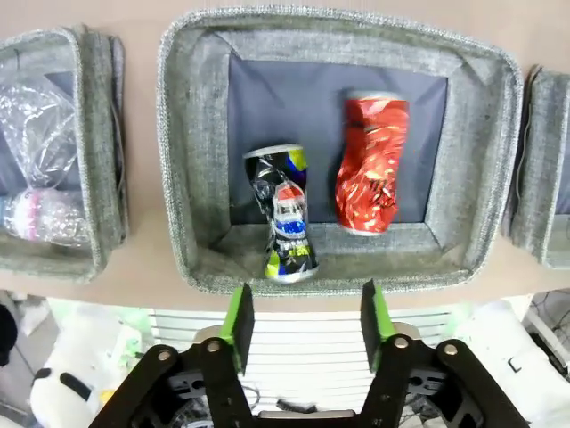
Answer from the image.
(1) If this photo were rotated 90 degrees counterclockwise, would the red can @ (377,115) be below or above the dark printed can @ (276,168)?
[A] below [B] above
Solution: B
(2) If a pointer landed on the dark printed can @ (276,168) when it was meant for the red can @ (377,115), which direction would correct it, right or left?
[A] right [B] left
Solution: A
